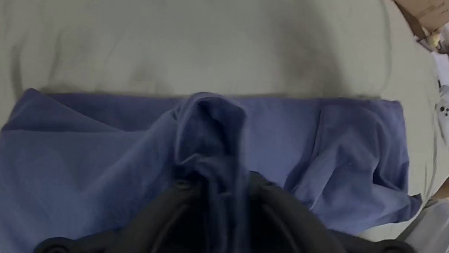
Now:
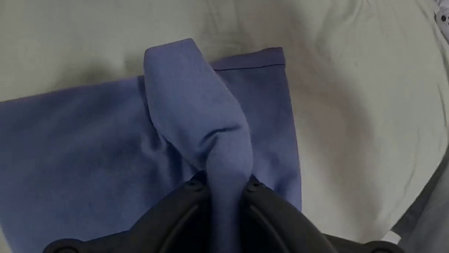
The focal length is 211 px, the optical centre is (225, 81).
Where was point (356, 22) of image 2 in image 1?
[385, 97]
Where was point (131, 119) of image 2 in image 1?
[249, 127]
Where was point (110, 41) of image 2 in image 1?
[229, 51]
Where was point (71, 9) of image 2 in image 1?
[189, 2]
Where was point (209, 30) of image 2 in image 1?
[302, 73]
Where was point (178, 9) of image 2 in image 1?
[283, 46]
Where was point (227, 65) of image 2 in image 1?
[315, 106]
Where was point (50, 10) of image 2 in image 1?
out of view
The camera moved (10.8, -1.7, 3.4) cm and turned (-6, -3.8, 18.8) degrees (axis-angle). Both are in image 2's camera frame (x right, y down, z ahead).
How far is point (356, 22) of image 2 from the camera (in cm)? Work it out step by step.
Same point in image 1: (385, 97)
Lens distortion: too large to triangulate
Depth by eye ≈ 23.6 cm
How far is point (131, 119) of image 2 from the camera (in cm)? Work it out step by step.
Same point in image 1: (249, 127)
Lens distortion: too large to triangulate
Depth by eye ≈ 14.1 cm
